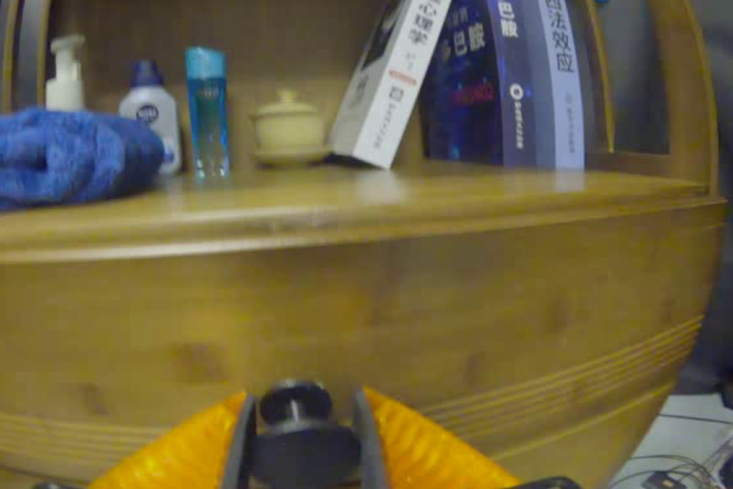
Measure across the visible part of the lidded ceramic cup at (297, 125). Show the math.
Actual size ≈ 6.6 cm
Opposite edges: (254, 129), (324, 124)
Size in the image = √((324 - 254)² + (129 - 124)²) = 70 px
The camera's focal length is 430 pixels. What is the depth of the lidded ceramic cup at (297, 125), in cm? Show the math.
Distance from the camera = focal length × actual size / size in the image = 430 × 6.6 / 70 = 40.5 cm
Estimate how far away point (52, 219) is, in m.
0.160
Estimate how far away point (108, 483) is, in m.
0.079
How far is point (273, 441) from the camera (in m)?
0.115
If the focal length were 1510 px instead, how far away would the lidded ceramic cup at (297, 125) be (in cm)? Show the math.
Distance from the camera = focal length × actual size / size in the image = 1510 × 6.6 / 70 = 142.4 cm
